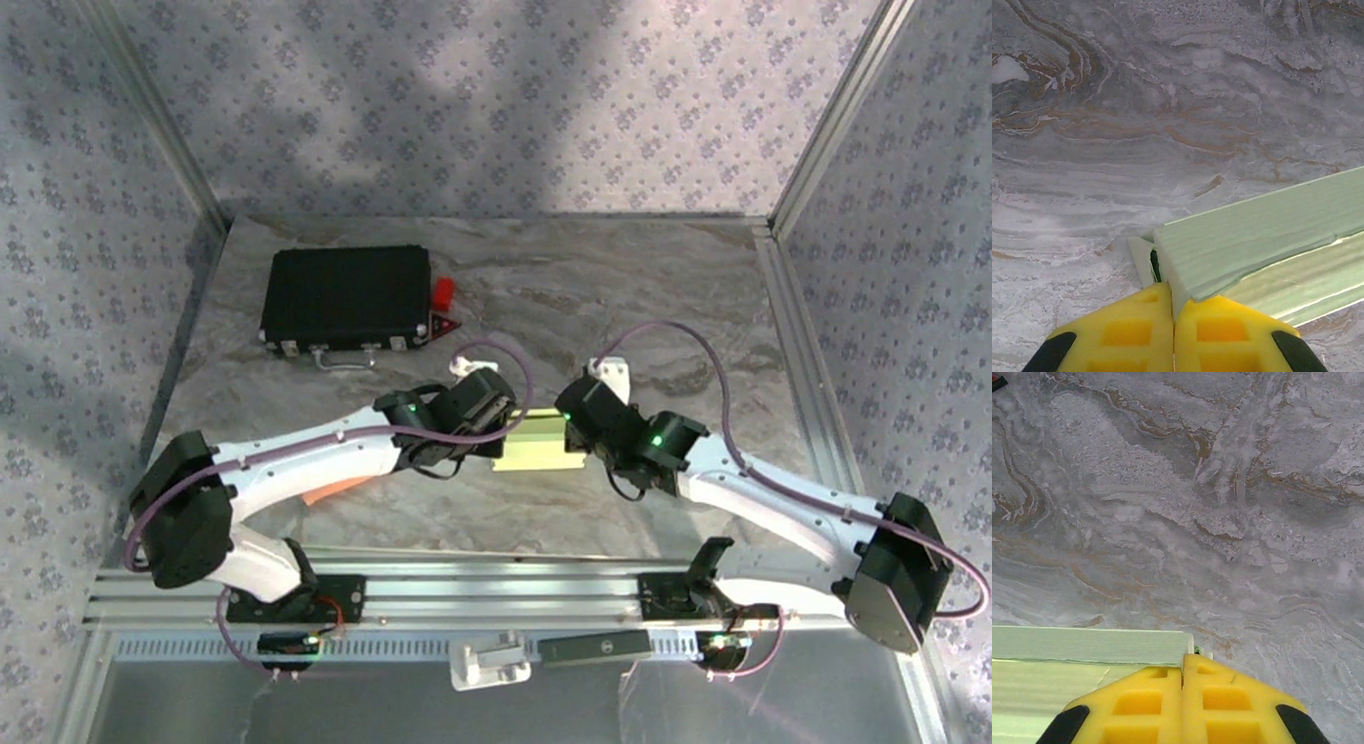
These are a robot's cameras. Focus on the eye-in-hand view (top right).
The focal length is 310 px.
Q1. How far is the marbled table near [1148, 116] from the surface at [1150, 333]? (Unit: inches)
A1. About 6.4in, straight-line.

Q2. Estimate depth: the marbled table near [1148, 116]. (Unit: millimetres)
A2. I'd estimate 205mm.

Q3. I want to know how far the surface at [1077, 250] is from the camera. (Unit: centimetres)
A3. The surface at [1077, 250] sits about 18.7cm away.

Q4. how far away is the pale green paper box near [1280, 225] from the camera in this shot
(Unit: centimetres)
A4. Looks like 9.4cm.

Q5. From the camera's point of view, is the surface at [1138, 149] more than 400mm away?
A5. No

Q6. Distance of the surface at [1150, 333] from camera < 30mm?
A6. No

